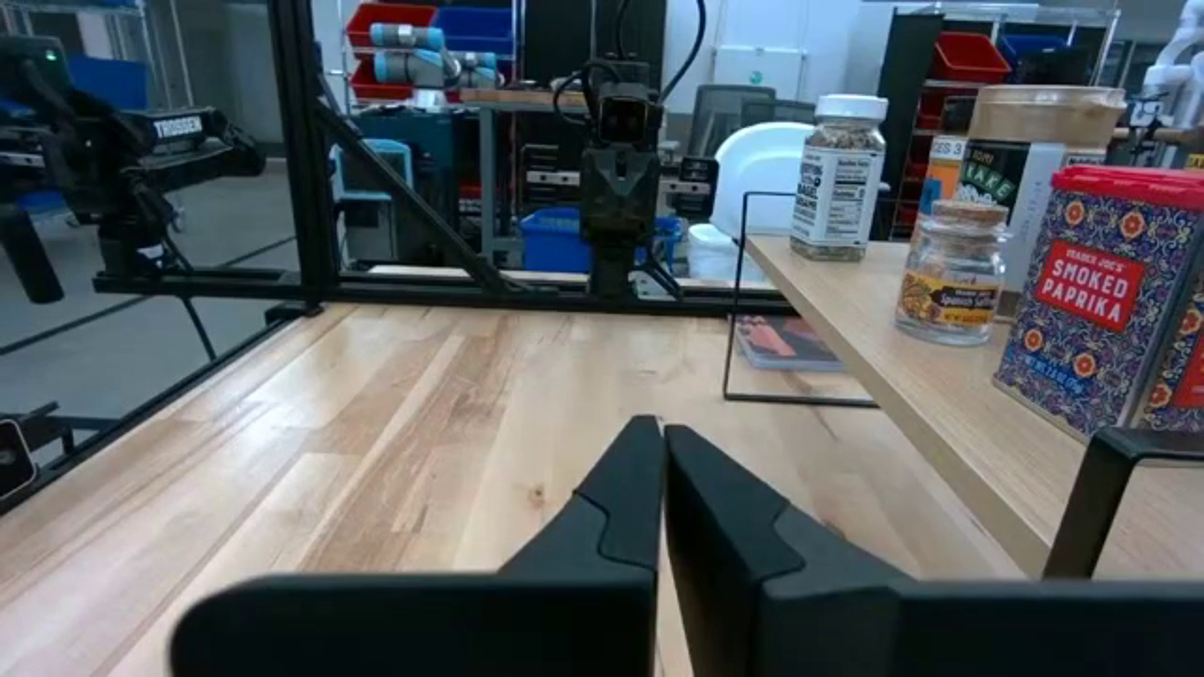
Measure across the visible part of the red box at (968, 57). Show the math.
Actual span ≈ 50.0 cm
Edge pixels: (935, 54), (1004, 61)
Apparent span = √((1004 - 935)² + (61 - 54)²) = 69 px
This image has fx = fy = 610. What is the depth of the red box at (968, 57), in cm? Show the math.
Distance = focal length × actual span / apparent span = 610 × 50.0 / 69 = 442.0 cm
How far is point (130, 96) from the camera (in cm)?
368.2
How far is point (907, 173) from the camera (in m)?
4.456
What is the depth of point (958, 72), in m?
4.225
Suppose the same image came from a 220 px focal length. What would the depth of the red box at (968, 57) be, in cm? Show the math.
Distance = focal length × actual span / apparent span = 220 × 50.0 / 69 = 159.4 cm
